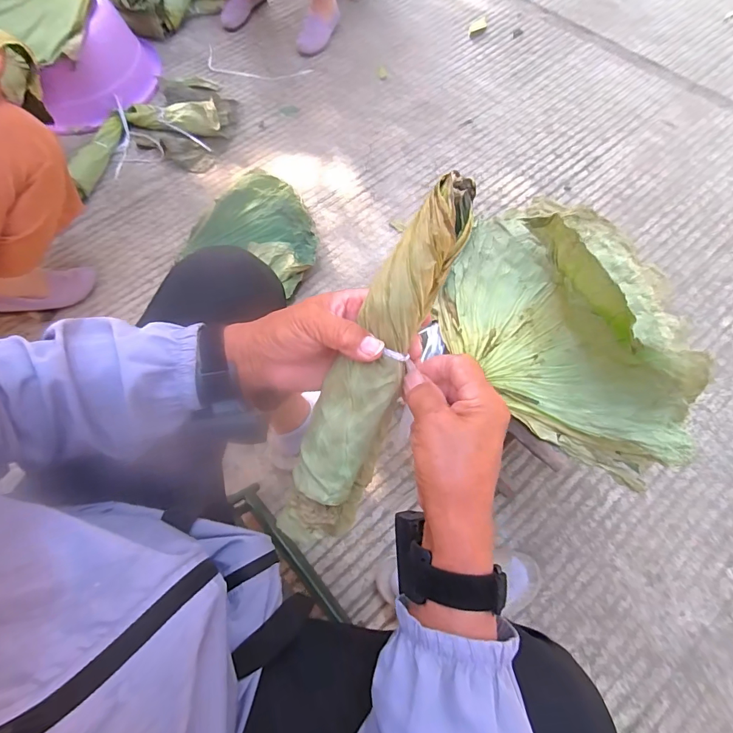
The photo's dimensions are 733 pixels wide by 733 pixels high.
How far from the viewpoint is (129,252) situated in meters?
1.060

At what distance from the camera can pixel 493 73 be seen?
1.252 meters

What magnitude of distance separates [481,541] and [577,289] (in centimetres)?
39.8

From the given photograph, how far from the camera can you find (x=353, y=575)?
0.776m

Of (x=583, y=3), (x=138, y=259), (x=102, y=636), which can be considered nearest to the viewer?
(x=102, y=636)

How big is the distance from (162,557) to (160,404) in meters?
0.129

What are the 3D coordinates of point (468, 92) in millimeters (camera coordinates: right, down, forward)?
(300, -807, 1225)

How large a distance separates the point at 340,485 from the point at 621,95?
1.415 m

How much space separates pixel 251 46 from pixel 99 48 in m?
0.440

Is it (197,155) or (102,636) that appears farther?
(197,155)

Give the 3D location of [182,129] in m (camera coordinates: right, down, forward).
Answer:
(-0.509, -0.657, 1.152)

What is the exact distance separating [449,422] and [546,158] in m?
1.098

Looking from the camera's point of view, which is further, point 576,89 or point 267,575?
point 576,89

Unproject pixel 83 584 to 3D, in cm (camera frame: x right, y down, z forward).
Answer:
(-18.4, 14.2, 27.1)

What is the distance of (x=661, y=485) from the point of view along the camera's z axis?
793 millimetres

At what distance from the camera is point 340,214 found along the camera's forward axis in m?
1.087

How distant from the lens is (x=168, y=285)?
0.459 m

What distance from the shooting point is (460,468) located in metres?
0.289

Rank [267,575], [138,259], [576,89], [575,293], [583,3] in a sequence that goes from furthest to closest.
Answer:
1. [583,3]
2. [576,89]
3. [138,259]
4. [575,293]
5. [267,575]

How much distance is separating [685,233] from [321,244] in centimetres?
88.2

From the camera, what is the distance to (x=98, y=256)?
1.055m

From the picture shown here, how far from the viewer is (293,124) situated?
47.38 inches

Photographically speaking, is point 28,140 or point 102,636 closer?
point 102,636
